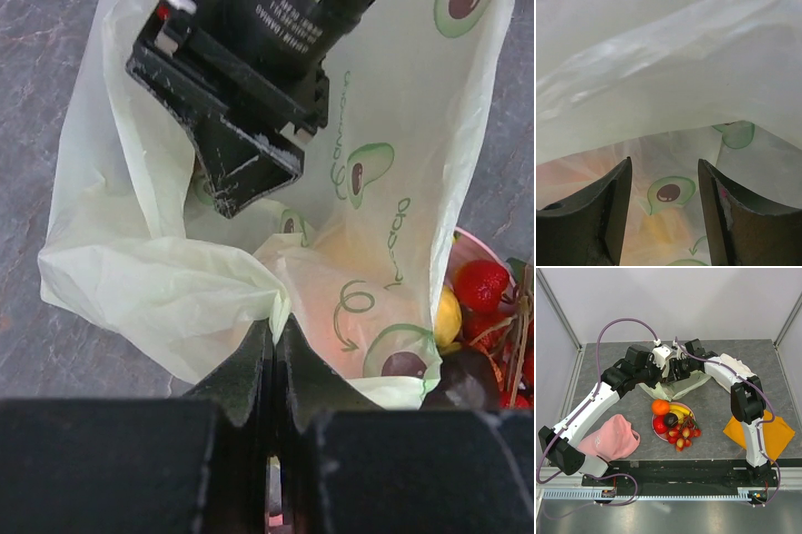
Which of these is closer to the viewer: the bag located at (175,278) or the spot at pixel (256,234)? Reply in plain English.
The bag located at (175,278), it seems.
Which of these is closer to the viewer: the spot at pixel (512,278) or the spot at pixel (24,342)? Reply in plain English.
The spot at pixel (512,278), it seems.
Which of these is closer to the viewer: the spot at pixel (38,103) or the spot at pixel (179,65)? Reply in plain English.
The spot at pixel (179,65), it seems.
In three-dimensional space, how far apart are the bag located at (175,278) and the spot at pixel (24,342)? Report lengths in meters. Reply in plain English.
Roughly 0.321 metres.
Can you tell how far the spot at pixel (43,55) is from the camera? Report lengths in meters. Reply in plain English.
I'd say 0.429 metres.
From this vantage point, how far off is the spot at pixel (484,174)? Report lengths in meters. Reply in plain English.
The camera is 0.385 metres from the spot at pixel (484,174).
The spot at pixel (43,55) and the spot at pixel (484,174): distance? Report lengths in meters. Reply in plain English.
It comes to 0.434 metres.
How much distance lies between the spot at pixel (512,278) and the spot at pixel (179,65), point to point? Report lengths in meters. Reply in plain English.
It's about 0.268 metres.
